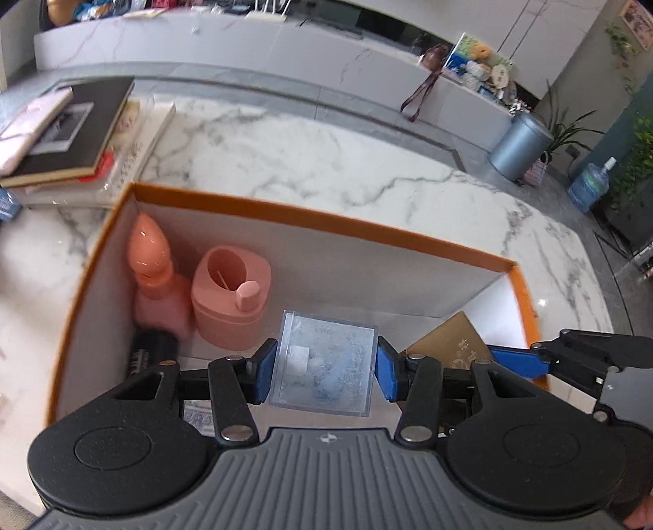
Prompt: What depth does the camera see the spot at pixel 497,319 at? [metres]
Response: 0.23 meters.

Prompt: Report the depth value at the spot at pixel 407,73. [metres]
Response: 1.29 meters.

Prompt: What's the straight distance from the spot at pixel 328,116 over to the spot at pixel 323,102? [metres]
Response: 0.13 meters.

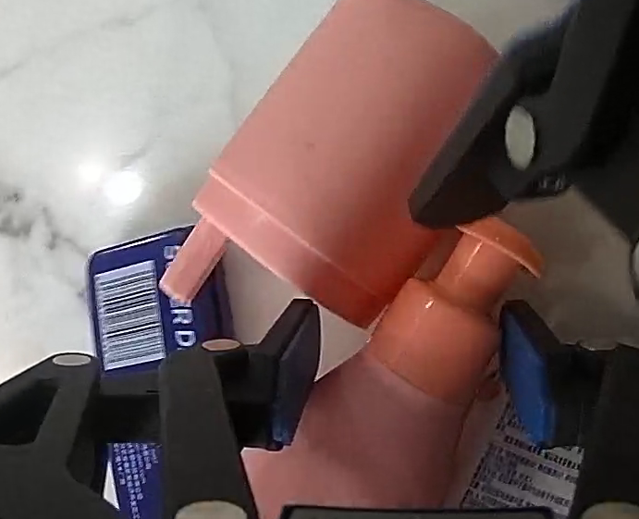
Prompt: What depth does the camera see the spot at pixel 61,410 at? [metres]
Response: 0.08 meters.

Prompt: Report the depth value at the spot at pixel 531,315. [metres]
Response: 0.13 meters.

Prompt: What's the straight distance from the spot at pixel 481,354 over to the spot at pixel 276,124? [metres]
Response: 0.06 meters.

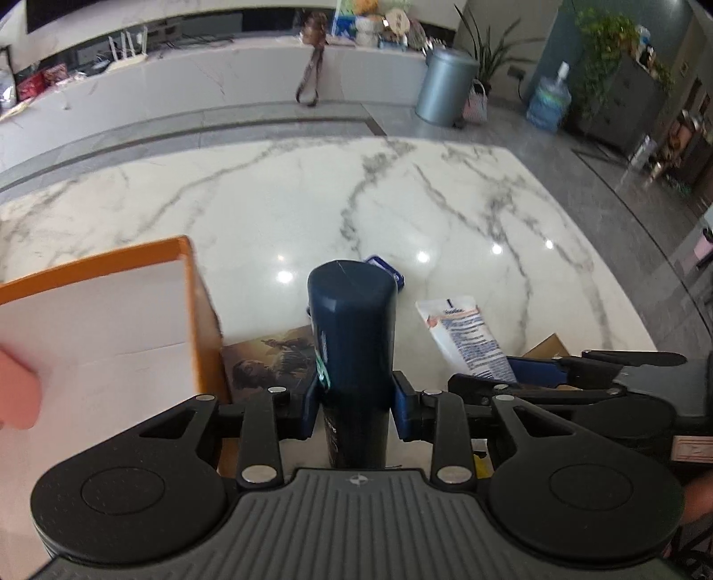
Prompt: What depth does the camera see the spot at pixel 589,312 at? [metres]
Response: 0.35 meters.

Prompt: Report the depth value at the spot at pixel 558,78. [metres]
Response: 1.67 meters.

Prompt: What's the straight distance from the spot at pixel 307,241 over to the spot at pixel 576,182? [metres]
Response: 1.86 meters.

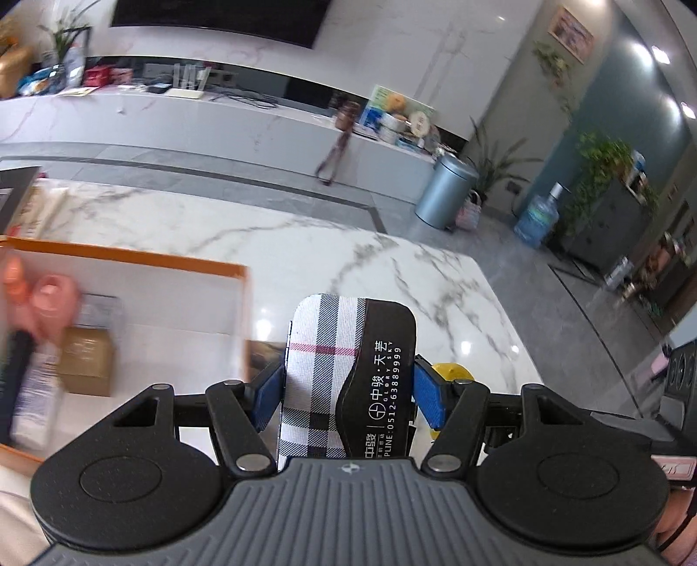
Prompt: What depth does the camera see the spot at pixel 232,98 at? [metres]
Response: 1.43 meters.

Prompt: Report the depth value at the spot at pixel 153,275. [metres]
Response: 0.28 meters.

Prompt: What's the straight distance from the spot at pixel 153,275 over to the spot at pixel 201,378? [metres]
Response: 0.12 meters.

